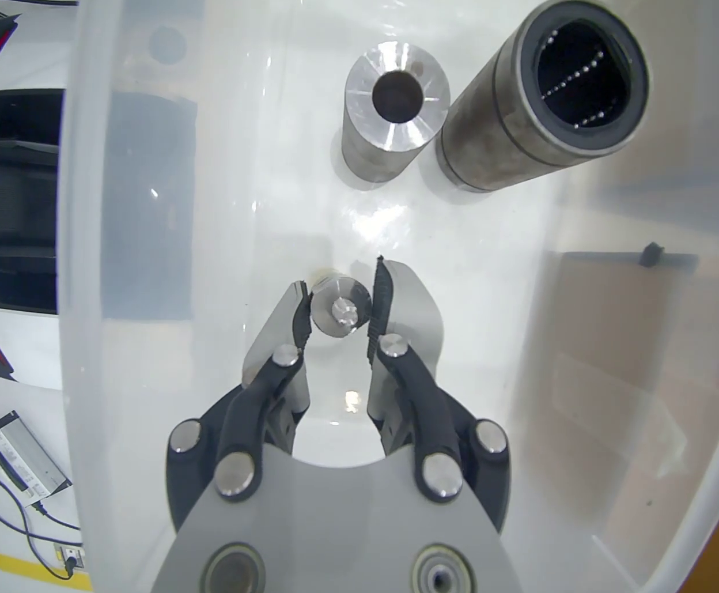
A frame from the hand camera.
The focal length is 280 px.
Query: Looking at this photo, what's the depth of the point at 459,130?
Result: Roughly 11.2 centimetres
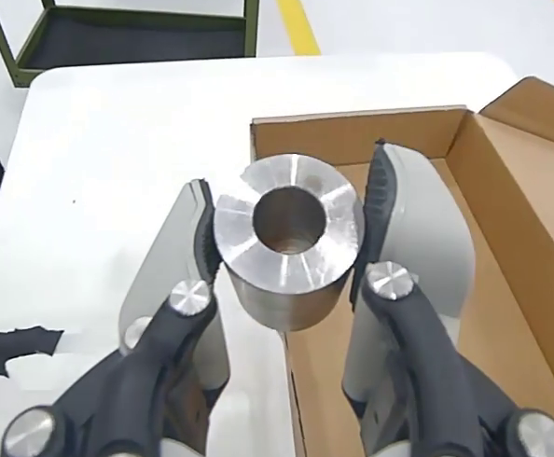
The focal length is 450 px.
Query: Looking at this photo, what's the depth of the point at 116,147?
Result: Roughly 44.9 centimetres
